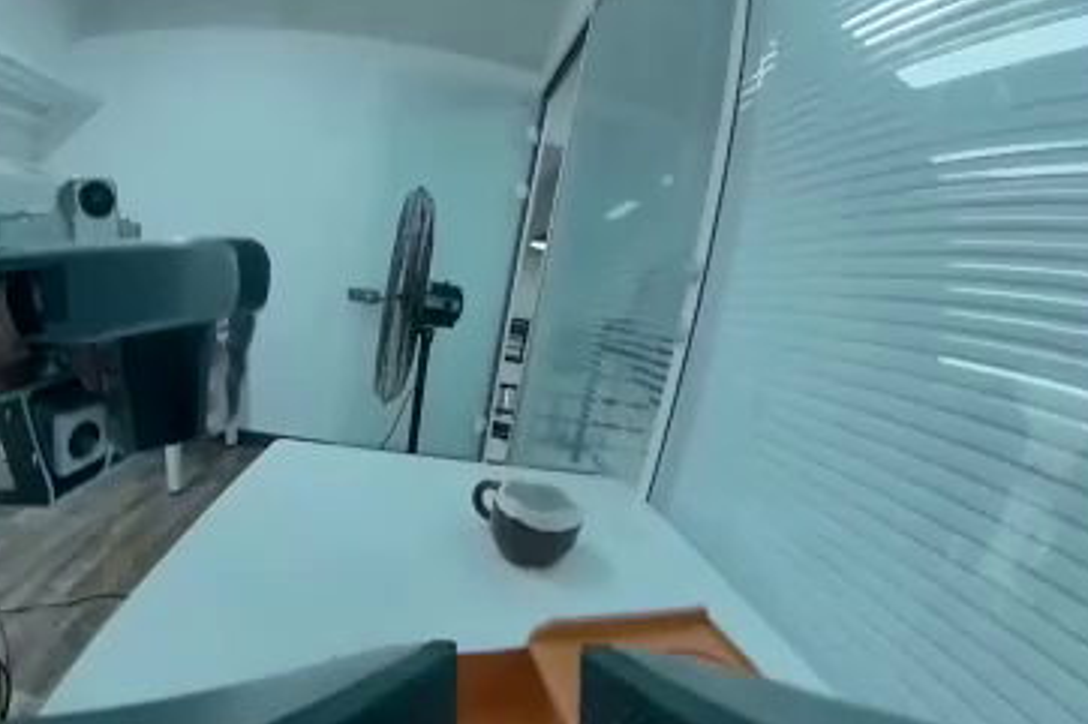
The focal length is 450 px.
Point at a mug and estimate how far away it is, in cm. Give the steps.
Pixel: (536, 521)
Edge pixels: (489, 521), (582, 528)
Size in pixels = sqrt((582 - 489)**2 + (528 - 521)**2) = 93 px
Physical size ~ 9.7 cm
Distance from the camera = focal length * physical size / size in pixels = 450 * 9.7 / 93 = 46.9 cm
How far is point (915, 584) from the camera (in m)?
0.303
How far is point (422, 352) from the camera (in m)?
1.539
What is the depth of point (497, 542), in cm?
48.5
